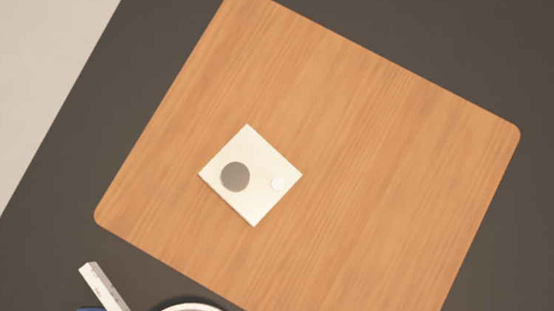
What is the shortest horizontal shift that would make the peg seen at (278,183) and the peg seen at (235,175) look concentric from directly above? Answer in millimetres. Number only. 45
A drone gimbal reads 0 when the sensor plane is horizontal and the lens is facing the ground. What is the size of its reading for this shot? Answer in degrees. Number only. 11
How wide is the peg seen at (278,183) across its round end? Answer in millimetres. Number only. 14
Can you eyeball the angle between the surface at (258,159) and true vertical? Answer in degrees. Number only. 90
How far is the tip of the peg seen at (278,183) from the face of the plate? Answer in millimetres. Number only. 10
